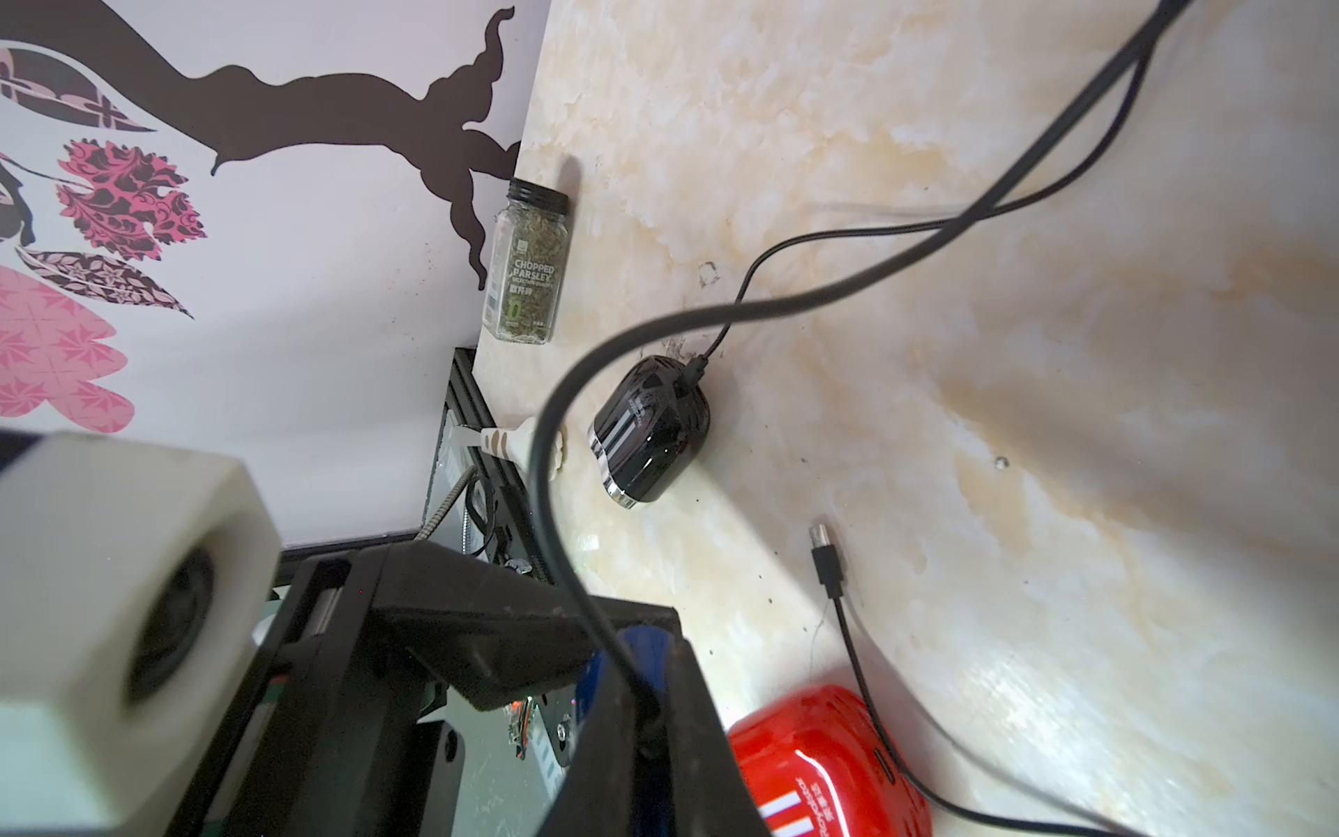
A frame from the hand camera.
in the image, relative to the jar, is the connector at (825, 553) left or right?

right

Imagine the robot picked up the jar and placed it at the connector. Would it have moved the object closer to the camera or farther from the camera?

closer

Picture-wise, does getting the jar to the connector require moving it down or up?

down

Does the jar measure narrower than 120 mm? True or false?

true

